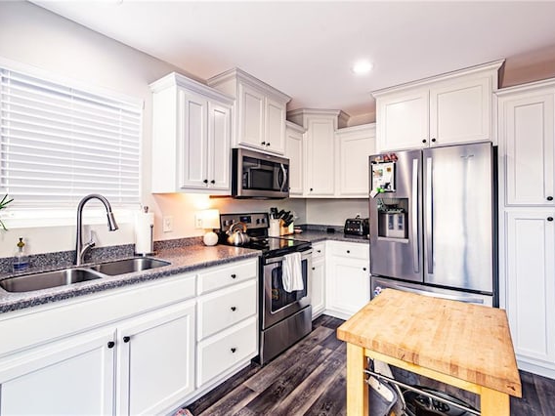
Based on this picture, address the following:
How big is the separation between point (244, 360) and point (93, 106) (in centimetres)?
211

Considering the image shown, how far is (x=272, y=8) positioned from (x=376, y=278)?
232cm

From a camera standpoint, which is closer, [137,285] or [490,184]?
[137,285]

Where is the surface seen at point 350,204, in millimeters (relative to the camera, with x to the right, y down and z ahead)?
(914, -42, 3662)

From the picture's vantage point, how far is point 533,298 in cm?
225

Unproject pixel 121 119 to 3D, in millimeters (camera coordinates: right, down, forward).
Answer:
(-1142, -646, 2028)

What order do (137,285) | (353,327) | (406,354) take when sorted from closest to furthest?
(406,354) → (353,327) → (137,285)

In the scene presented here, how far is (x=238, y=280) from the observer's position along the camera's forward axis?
205cm

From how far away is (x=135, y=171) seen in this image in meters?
2.11

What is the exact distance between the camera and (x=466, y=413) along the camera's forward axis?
3.64ft

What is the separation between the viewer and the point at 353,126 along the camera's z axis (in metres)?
3.56

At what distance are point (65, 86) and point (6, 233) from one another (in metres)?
0.95

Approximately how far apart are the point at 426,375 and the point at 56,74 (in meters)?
2.40

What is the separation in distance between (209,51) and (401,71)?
1.61 meters

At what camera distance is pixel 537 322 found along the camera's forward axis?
7.33 ft

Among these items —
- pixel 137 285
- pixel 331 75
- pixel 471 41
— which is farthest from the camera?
pixel 331 75

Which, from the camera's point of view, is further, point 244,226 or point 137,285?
point 244,226

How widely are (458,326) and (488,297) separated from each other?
1.42 meters

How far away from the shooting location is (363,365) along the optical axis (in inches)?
42.7

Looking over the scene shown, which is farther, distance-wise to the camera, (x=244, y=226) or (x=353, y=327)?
(x=244, y=226)

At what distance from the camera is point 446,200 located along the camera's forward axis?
2374mm

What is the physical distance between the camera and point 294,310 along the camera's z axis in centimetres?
257

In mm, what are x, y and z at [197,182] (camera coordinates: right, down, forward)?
(-620, -200, 2177)
